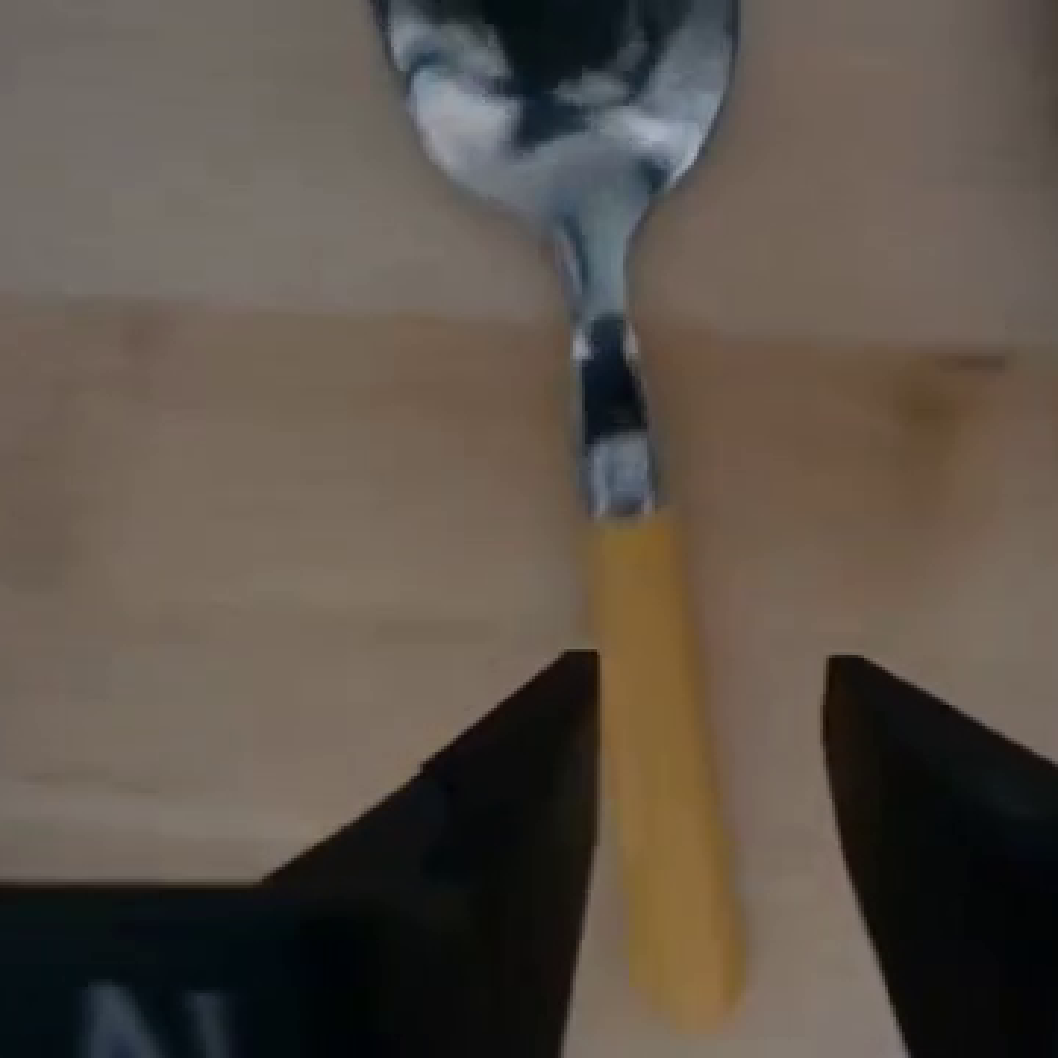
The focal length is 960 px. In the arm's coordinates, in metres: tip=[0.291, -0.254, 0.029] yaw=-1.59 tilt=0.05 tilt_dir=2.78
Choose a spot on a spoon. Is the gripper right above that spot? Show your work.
Spoon: at (636, 442)
Going straight down, the gripper lands at: (709, 569)
Error right in the image ~ -0.011 m
Error up in the image ~ 0.021 m
Image right, in the arm's axes = (cos(yaw), sin(yaw)) = (cos(-1.59), sin(-1.59)) = (-0.019, -1.000)
Image up, in the arm's axes = (-sin(yaw), cos(yaw)) = (1.000, -0.019)
Move = error right * image right + error up * image up = -0.011 * (-0.019, -1.000) + 0.021 * (1.000, -0.019) = (0.021, 0.011) m
Goal = tip + move = (0.291, -0.254) + (0.021, 0.011) = (0.312, -0.243) m
Length of the move = sqrt(0.021**2 + 0.011**2) = 0.024 m
Lined up (within 0.02 m)? 0.024 >= 0.02, so no
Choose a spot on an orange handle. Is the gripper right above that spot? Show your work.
Orange handle: at (659, 794)
Going straight down, the gripper lands at: (709, 569)
Error right in the image ~ -0.007 m
Error up in the image ~ -0.038 m
Image right, in the arm's axes = (cos(yaw), sin(yaw)) = (cos(-1.59), sin(-1.59)) = (-0.019, -1.000)
Image up, in the arm's axes = (-sin(yaw), cos(yaw)) = (1.000, -0.019)
Move = error right * image right + error up * image up = -0.007 * (-0.019, -1.000) + (-0.038) * (1.000, -0.019) = (-0.038, 0.008) m
Goal = tip + move = (0.291, -0.254) + (-0.038, 0.008) = (0.253, -0.246) m
Length of the move = sqrt((-0.038)**2 + 0.008**2) = 0.039 m
Lined up (within 0.02 m)? 0.039 >= 0.02, so no
